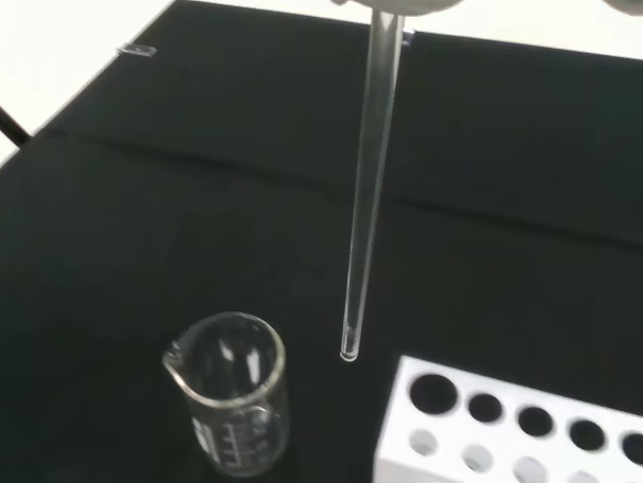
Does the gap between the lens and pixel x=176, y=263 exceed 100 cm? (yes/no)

no

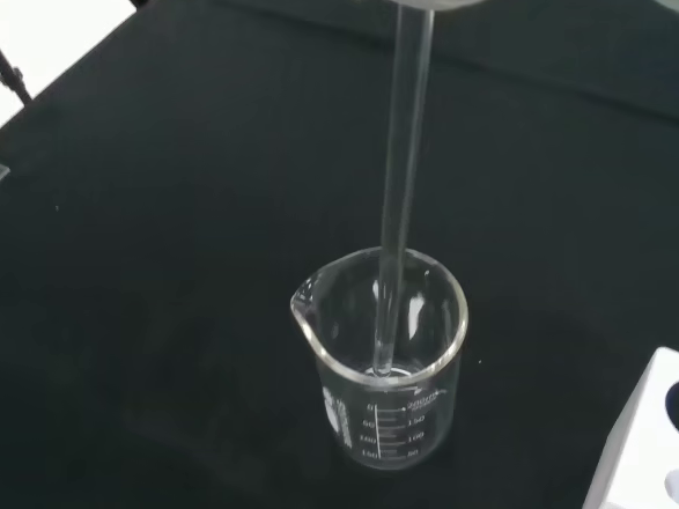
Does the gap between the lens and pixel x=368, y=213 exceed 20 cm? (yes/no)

yes

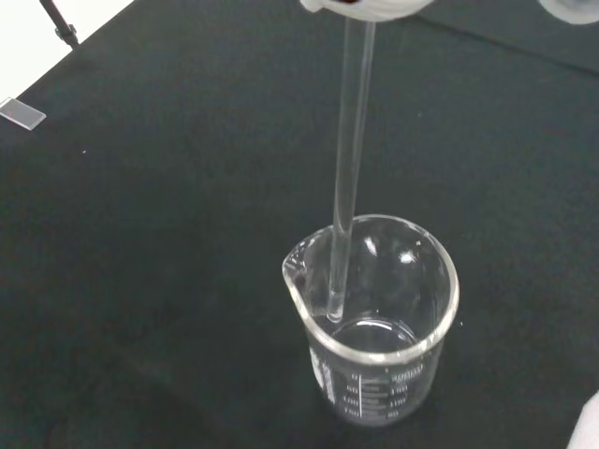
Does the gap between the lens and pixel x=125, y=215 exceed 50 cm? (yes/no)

no

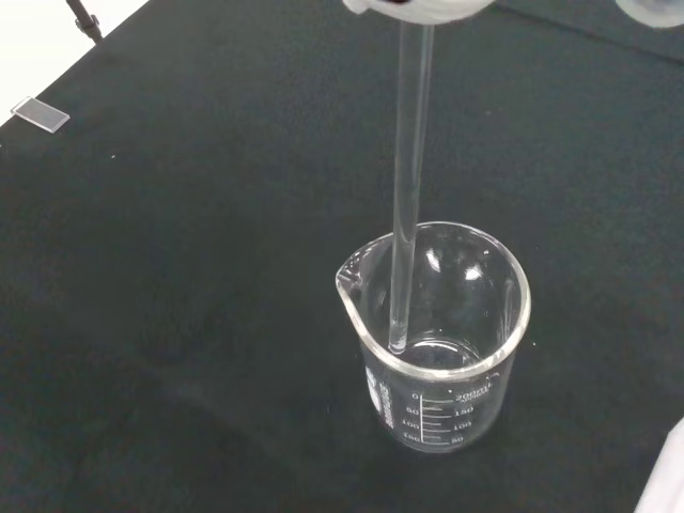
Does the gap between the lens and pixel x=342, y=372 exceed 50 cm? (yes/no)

no

